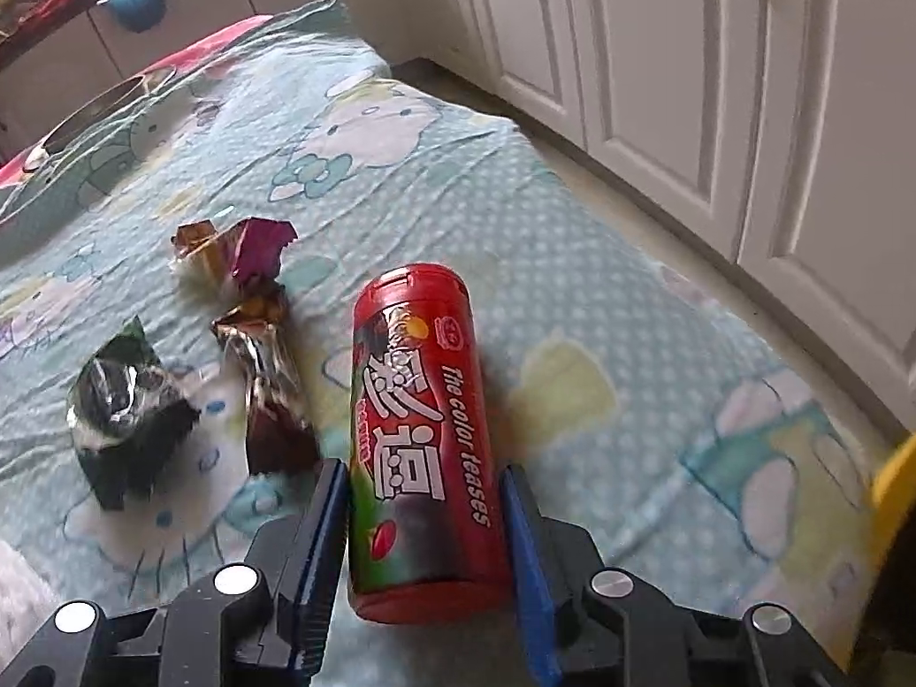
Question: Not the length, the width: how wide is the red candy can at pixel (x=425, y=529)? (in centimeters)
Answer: 3.0 cm

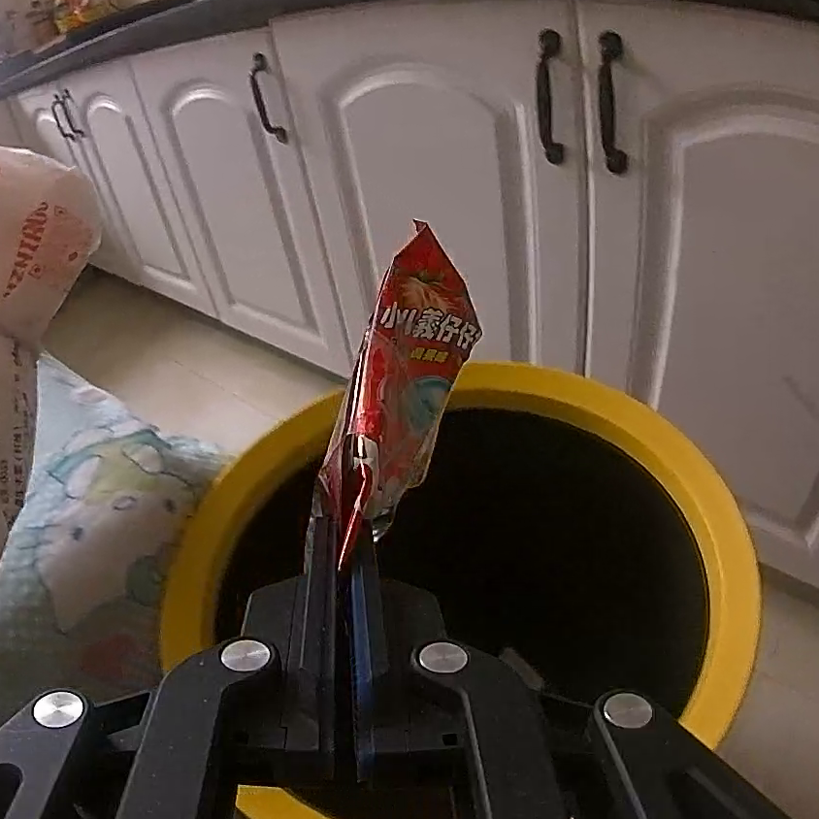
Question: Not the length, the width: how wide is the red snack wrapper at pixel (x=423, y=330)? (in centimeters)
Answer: 2.2 cm

